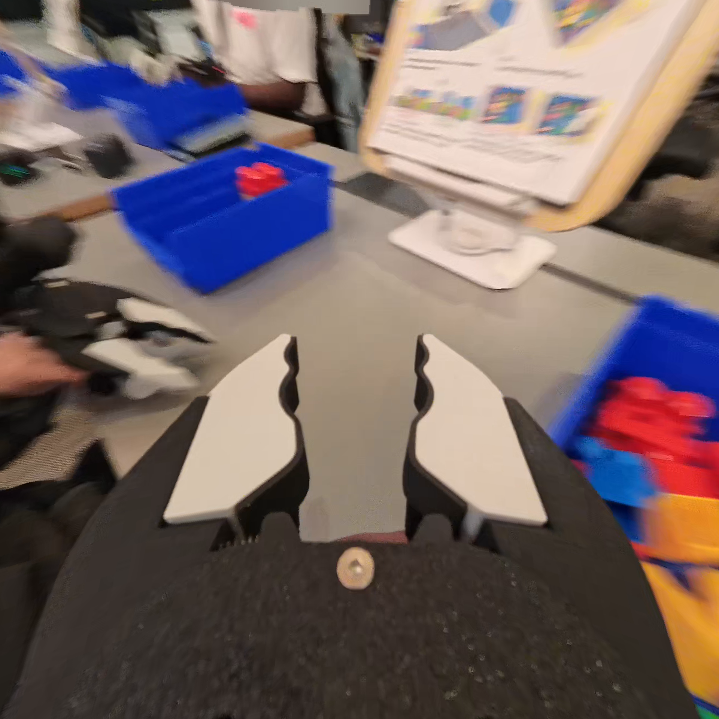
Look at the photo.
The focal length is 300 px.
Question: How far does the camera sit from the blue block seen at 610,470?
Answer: 207 mm

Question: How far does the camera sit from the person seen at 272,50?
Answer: 1074 mm

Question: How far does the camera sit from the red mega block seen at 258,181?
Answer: 545 mm

